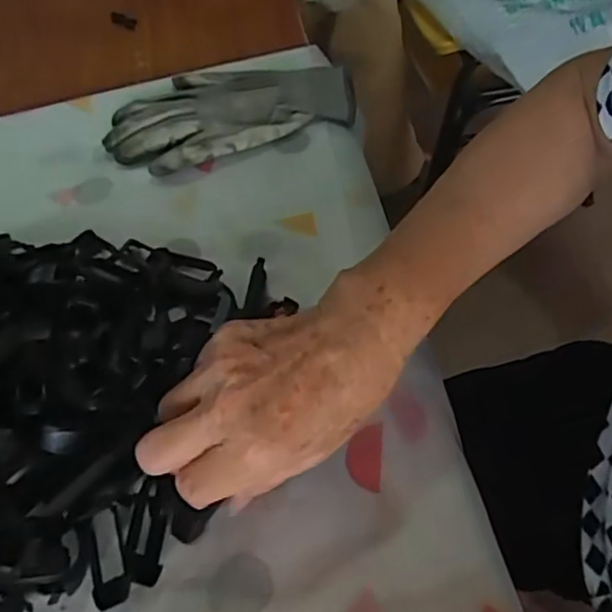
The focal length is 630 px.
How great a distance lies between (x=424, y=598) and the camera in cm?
32.4

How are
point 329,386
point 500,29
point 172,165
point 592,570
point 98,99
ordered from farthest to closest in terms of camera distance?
point 500,29, point 98,99, point 172,165, point 592,570, point 329,386

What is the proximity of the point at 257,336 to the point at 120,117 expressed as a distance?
30.6cm

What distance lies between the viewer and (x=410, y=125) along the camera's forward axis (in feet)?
3.846

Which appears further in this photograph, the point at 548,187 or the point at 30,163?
the point at 30,163

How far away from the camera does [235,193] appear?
48.7cm

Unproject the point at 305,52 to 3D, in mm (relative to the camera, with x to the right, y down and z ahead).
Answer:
(-1, -247, 588)

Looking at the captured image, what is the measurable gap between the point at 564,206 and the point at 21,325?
330mm

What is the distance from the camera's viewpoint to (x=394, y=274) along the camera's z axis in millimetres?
325

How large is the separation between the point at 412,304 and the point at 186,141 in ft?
0.888

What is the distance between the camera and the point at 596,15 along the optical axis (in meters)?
0.761

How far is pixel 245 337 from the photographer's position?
32.2 cm

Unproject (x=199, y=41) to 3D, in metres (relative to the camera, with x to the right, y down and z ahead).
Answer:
(-0.134, -0.333, 0.766)

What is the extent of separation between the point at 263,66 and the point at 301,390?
1.240 feet

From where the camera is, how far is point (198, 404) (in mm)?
320

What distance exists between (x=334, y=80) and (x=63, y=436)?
0.372 m

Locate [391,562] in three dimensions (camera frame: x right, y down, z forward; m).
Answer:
(0.045, 0.129, 0.334)

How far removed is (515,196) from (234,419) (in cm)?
19.5

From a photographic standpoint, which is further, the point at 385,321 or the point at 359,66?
the point at 359,66

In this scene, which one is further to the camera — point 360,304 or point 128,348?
point 128,348

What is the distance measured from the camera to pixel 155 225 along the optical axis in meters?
0.473

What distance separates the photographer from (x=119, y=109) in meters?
0.542

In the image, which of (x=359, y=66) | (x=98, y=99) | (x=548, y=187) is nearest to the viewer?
(x=548, y=187)
